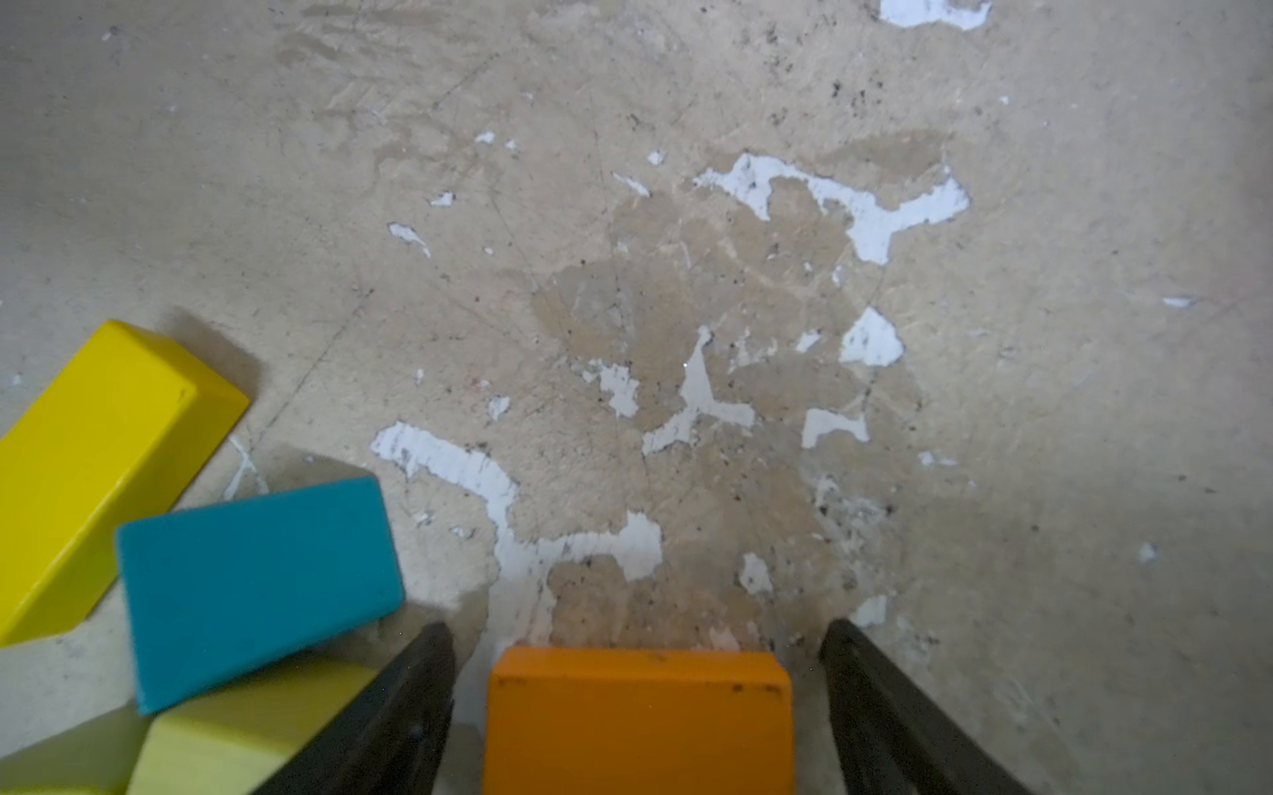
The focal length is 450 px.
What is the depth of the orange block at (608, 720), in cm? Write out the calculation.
Actual span ≈ 5.5 cm
Opposite edges: (487, 720), (793, 720)
Span in pixels = 793 - 487 = 306 px
Distance from the camera = focal length * actual span / span in pixels = 450 * 5.5 / 306 = 8.1 cm
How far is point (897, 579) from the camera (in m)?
0.101
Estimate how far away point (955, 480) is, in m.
0.104
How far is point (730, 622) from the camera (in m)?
0.099
